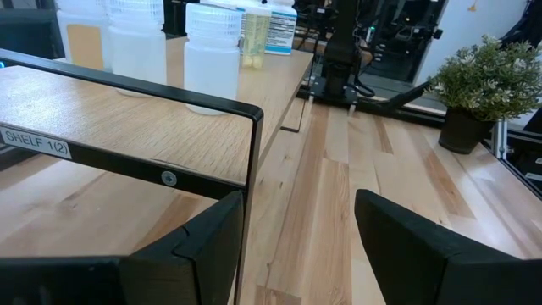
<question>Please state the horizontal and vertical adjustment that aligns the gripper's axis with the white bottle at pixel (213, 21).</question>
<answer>left: 4.3 cm, up: 7.3 cm</answer>
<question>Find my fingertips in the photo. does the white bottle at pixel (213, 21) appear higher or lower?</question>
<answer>higher</answer>
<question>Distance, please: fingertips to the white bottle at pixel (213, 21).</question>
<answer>roughly 10.7 cm</answer>
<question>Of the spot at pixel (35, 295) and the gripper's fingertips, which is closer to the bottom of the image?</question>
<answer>the spot at pixel (35, 295)</answer>
